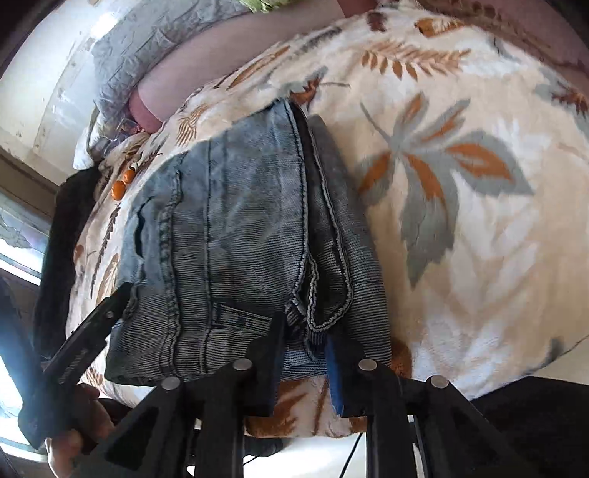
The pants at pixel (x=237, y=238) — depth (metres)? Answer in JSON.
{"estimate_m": 0.131}
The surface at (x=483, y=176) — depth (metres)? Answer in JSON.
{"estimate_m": 0.106}
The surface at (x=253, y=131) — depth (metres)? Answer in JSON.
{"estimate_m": 0.158}
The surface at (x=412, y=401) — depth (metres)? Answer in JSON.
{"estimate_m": 0.056}
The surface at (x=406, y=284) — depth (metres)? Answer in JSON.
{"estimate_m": 0.110}
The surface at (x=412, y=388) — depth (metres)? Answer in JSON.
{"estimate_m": 0.061}
